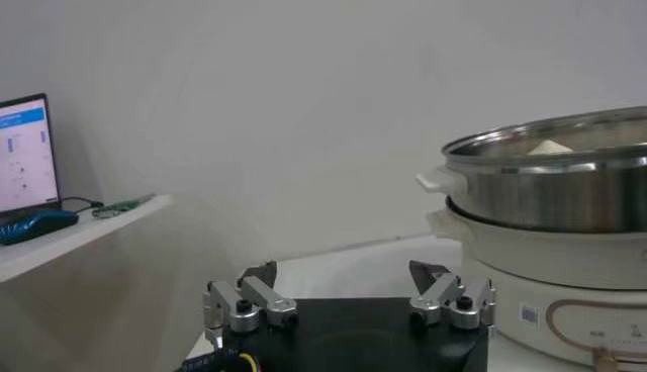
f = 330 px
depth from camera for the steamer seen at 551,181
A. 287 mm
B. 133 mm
A. 287 mm
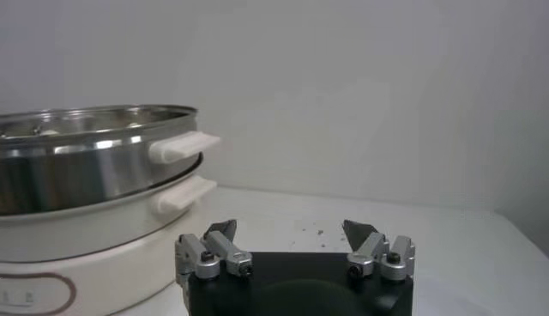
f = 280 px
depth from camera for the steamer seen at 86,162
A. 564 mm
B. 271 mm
B. 271 mm
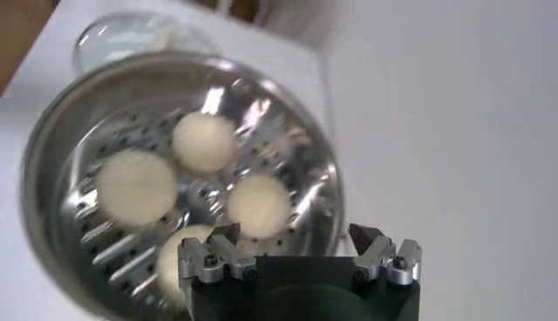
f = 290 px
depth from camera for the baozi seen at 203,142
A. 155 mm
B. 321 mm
B. 321 mm
